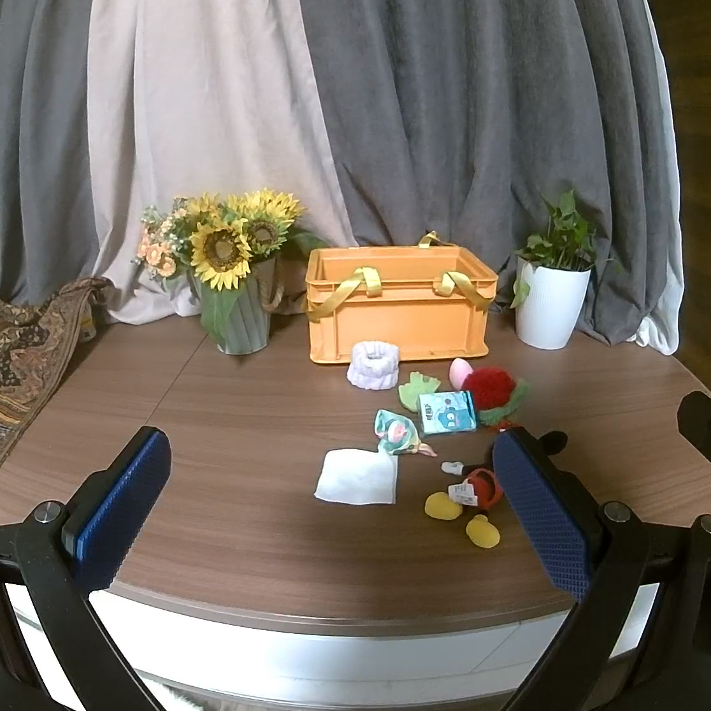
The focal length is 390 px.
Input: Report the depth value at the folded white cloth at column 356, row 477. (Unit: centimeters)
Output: Close to 39.8 centimeters.
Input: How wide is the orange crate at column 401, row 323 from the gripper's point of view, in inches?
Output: I'd say 11.4 inches.
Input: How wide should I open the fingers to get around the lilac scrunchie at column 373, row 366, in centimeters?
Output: The lilac scrunchie at column 373, row 366: about 6.9 centimeters.
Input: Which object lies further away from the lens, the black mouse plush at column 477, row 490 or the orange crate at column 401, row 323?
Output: It would be the orange crate.
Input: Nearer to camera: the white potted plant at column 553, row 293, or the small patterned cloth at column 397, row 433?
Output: Closer: the small patterned cloth
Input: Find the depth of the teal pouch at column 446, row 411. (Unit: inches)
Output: 17.6 inches.
